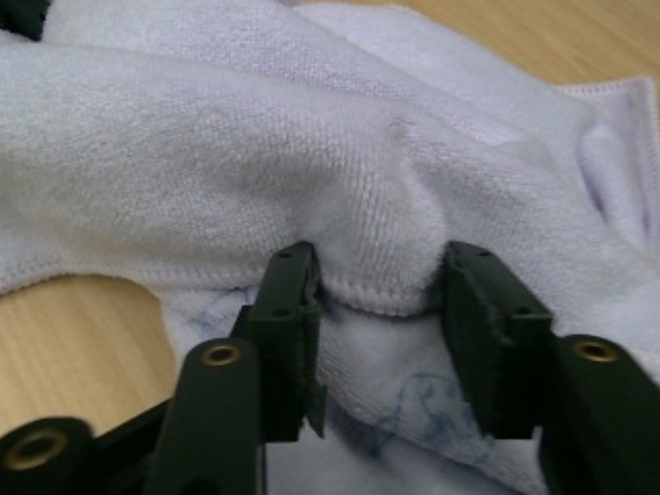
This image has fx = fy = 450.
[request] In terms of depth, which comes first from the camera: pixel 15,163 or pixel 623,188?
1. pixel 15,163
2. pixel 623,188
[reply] 1.
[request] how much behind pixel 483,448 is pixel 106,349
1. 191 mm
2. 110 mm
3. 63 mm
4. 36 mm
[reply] 4.
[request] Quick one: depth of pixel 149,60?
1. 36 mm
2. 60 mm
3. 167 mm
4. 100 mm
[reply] 4.
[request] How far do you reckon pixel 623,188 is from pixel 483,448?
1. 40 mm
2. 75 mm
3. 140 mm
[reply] 3.
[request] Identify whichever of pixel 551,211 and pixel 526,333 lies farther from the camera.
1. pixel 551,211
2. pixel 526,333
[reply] 1.
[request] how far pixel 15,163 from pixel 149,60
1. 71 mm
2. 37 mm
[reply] 2.
